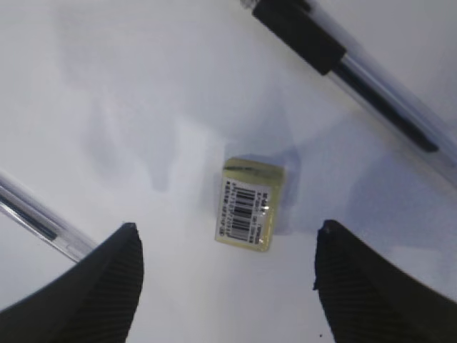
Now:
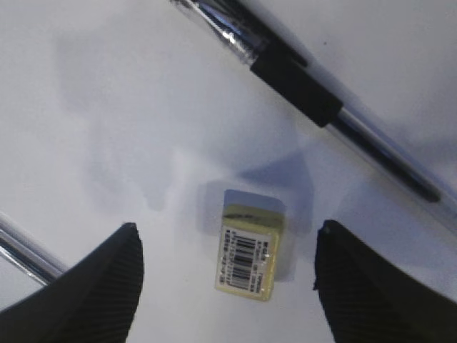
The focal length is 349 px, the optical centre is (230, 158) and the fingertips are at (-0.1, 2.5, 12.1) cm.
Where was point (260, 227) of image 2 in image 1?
[260, 179]
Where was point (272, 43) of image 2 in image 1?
out of view
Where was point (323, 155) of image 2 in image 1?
[325, 105]
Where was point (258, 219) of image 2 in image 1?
[258, 172]
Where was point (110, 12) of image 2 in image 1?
out of view
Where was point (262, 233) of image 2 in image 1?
[261, 184]
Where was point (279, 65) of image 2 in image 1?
[282, 8]
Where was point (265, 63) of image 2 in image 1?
[267, 7]
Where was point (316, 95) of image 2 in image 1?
[319, 40]
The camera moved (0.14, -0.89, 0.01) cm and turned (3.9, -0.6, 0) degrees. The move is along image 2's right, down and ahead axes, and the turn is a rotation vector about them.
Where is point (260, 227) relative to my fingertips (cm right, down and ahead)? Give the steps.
Match in image 1: (260, 179)
Lens distortion: small
With the camera's turn undone = (260, 179) rotated by (-3.9, 0.6, 0) degrees = (264, 203)
Shift in y = 203 − 227 = -24 px
Pixels from centre = 203 − 158 = 45 px
Depth = (focal length × move down − pixels from centre × move ahead) / shift = (349 × (-0.89) − 45 × 0.01) / (-24) = (-310.61 − 0.45) / (-24) = -311.06 / (-24) = 13.0 cm
Right of the camera = (x − centre x) × depth / focal length = (260 − 230) × 13.0 / 349 = 1.1 cm
Down from the camera = (y − centre y) × depth / focal length = (227 − 158) × 13.0 / 349 = 2.6 cm
Offset = (right, down, depth) − fingertips = (1.1, 2.6, 13.0) − (-0.1, 2.5, 12.1) = (1.2, 0.1, 0.9) cm
If I closed now, would that point be between the fingertips? maybe
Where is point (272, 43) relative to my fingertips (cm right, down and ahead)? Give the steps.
Match in image 1: out of view, so can't triangulate
Depth ≈ 10.9 cm
Right of the camera = (x − centre x) × depth / focal length = (272 − 230) × 10.9 / 349 = 1.3 cm
Down from the camera = (y − centre y) × depth / focal length = (43 − 158) × 10.9 / 349 = -3.6 cm
Offset = (right, down, depth) − fingertips = (1.3, -3.6, 10.9) − (-0.1, 2.5, 12.1) = (1.4, -6.1, -1.2) cm
If I closed now, would that point be between the fingertips? no
